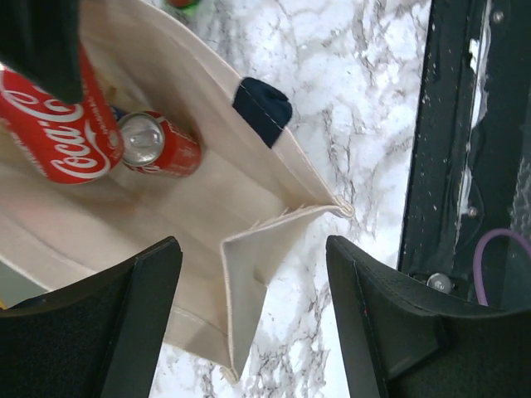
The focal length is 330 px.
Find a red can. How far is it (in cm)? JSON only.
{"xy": [72, 143], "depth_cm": 21.5}
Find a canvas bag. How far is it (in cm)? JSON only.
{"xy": [236, 215], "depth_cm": 43.0}
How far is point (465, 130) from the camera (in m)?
0.402
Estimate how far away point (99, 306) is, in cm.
7.9
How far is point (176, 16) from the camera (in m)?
0.431
